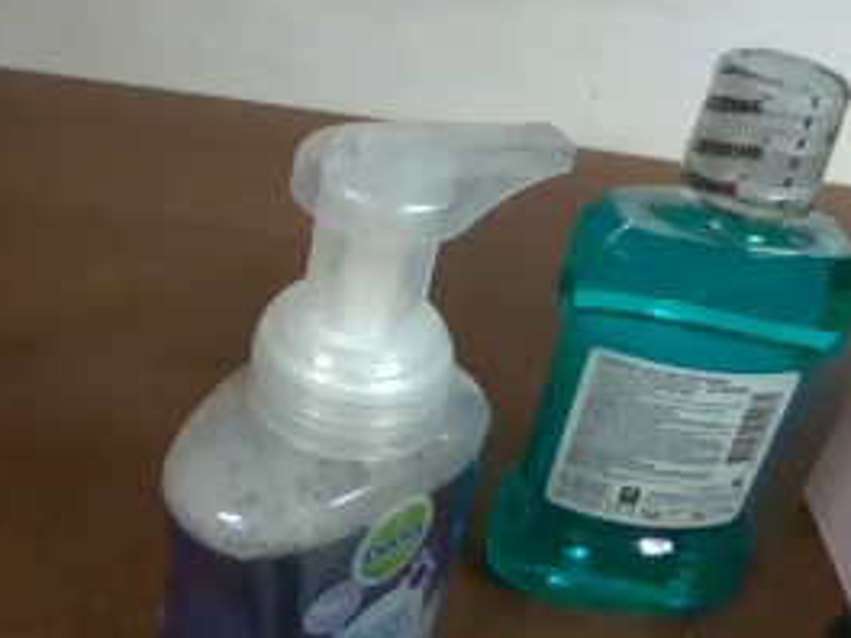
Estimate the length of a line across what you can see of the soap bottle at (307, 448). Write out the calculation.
Real size: about 6.5 cm
Opposite edges: (196, 416), (471, 495)
Size in pixels = sqrt((471 - 196)^2 + (495 - 416)^2) = 286 px
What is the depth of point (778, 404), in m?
0.279
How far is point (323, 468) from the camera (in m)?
0.206
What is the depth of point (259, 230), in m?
0.498
